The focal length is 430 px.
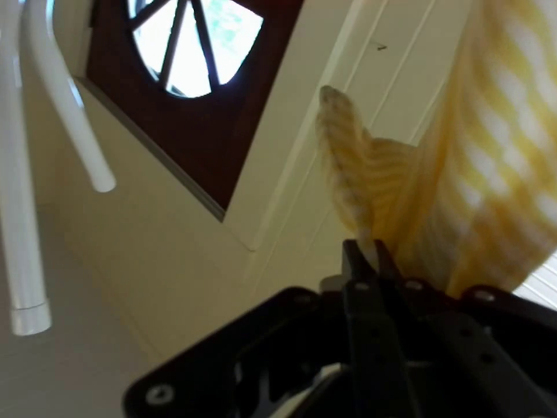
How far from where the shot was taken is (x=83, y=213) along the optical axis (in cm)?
155.8

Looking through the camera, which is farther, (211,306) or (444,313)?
(211,306)

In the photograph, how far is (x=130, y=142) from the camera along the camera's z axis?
1.348 m

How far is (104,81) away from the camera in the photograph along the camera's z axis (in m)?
1.485

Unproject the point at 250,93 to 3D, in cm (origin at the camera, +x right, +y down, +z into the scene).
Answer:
(-6.9, -28.6, 105.6)

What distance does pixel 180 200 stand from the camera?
121.1cm

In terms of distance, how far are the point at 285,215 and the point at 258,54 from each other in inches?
15.35

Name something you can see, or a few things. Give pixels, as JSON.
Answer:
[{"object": "stand", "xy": [12, 174]}, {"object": "towel", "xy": [542, 145]}]

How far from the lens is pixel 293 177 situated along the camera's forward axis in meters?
0.934

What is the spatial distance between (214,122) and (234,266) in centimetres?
39.9

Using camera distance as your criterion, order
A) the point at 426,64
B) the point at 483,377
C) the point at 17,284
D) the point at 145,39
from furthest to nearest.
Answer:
the point at 145,39, the point at 426,64, the point at 17,284, the point at 483,377

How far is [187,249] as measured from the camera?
1.215 meters

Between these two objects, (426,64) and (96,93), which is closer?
(426,64)

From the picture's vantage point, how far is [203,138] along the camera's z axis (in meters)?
1.216

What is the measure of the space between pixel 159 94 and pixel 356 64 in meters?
0.727

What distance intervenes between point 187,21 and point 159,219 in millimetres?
573

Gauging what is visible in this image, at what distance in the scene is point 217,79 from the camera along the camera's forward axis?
113.8 centimetres

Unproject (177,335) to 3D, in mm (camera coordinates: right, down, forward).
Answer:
(-304, 385, 1296)
